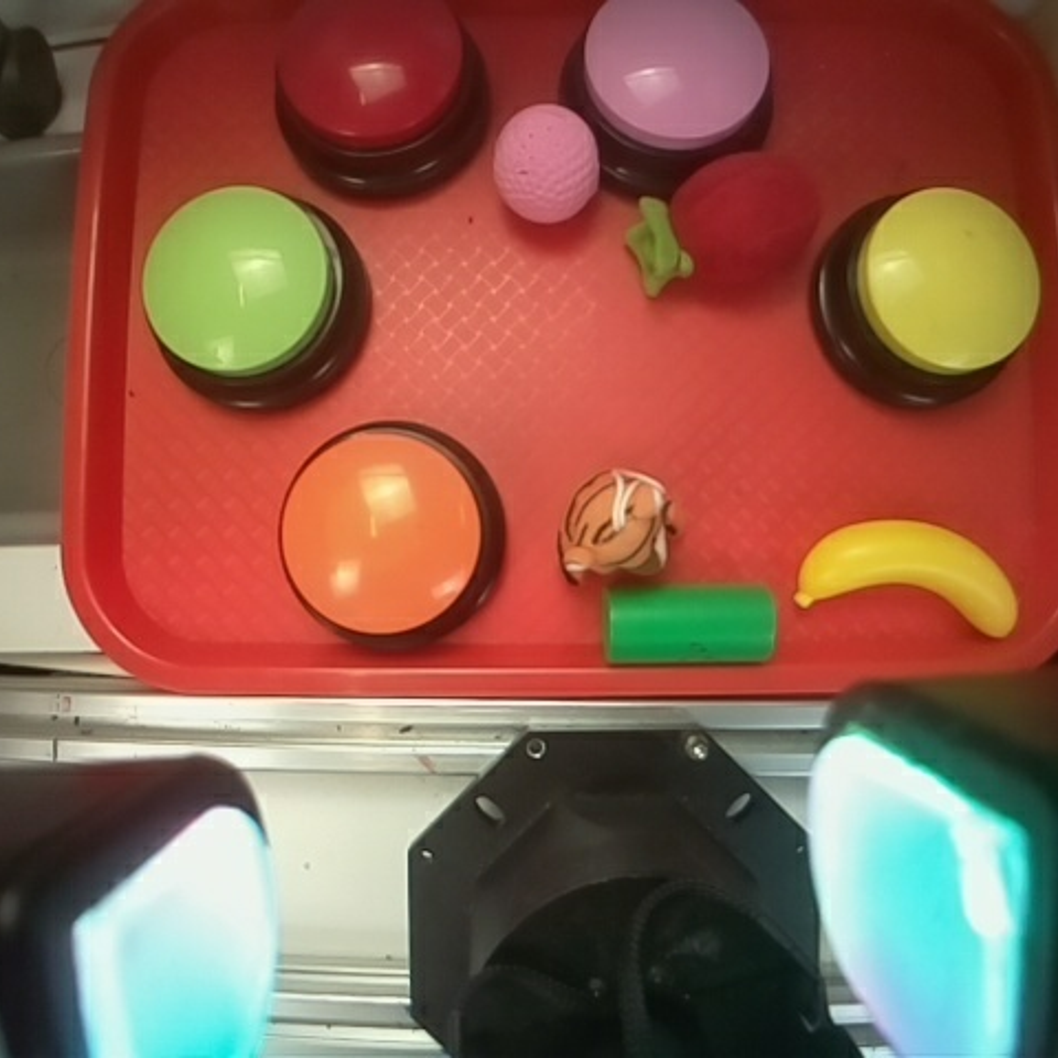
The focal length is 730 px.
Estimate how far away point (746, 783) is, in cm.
26.9
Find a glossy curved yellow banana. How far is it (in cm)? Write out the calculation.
Pixel: (909, 569)
Edges: (806, 555), (1012, 588)
Size in the image = √((1012 - 806)² + (588 - 555)²) = 209 px
Physical size ≈ 8.1 cm
Distance = focal length · physical size / size in the image = 730 · 8.1 / 209 = 28.3 cm
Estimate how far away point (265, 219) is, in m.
0.259
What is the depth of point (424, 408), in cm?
28.9
